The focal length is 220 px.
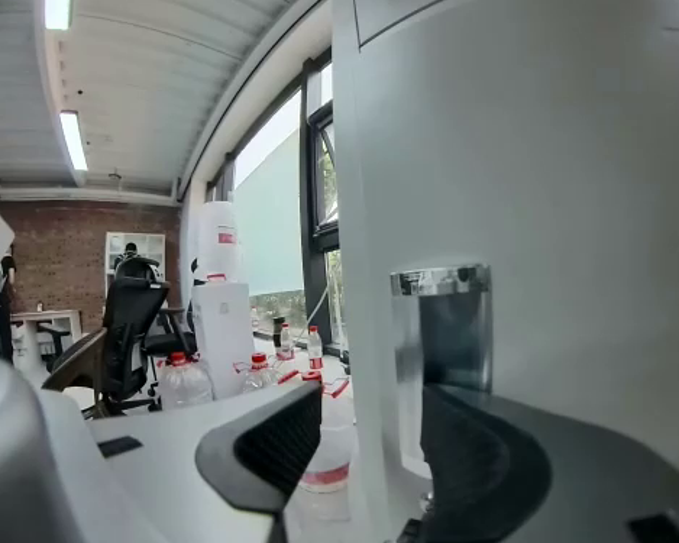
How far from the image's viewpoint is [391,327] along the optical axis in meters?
0.11

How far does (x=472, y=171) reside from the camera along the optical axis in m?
0.08

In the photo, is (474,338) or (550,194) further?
(474,338)

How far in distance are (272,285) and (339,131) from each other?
65.98 inches

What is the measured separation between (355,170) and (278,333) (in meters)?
1.18

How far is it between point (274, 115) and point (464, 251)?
2388mm

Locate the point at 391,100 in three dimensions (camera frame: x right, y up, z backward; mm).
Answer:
(27, 100, -106)

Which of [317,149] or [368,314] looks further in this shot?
[317,149]

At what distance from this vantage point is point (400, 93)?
102mm

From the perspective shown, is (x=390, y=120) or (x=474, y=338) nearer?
(x=474, y=338)

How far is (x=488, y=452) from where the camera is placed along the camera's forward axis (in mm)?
42

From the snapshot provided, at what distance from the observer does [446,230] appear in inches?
3.49

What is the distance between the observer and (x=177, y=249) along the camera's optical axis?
3350mm

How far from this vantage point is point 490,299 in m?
0.07

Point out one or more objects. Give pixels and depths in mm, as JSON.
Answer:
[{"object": "recessed metal handle", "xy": [442, 326], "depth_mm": 90}]

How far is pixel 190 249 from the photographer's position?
296.4cm

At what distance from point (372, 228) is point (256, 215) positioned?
204.0 centimetres

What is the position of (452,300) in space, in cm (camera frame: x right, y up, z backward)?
(4.9, -1.3, -8.6)
